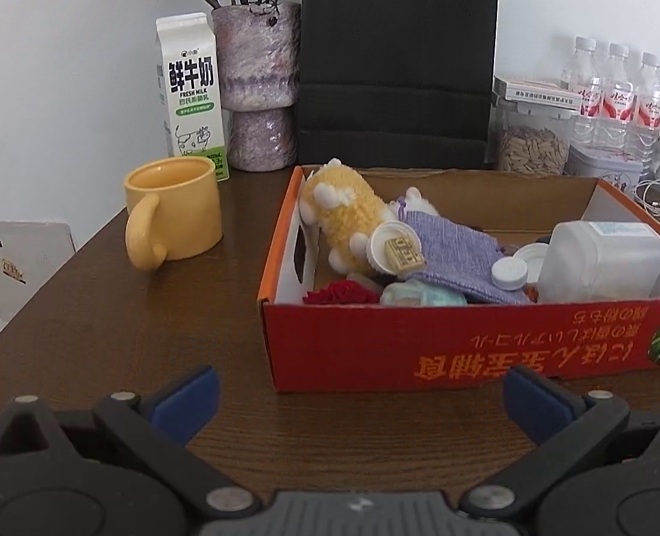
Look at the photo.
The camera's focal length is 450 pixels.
Depth reading at the spot at column 429, row 332 in inches? Number only.
9.5
depth check: the spot at column 337, row 94 beyond the spot at column 430, row 382?
Yes
How much distance lies between the spot at column 324, row 139 and the spot at column 242, row 92, point to point in inches? Number only.
5.2
I'd like to know the distance between the spot at column 529, row 95 and the spot at column 430, row 382. [inches] Number only.
14.9
Give me the depth of the spot at column 324, row 139. [inches] Number only.
23.4
Let me know whether the spot at column 639, row 114 is farther from the camera than 40 in.
No
What's the camera's distance to the spot at column 529, row 95 in inches? Number only.
18.1
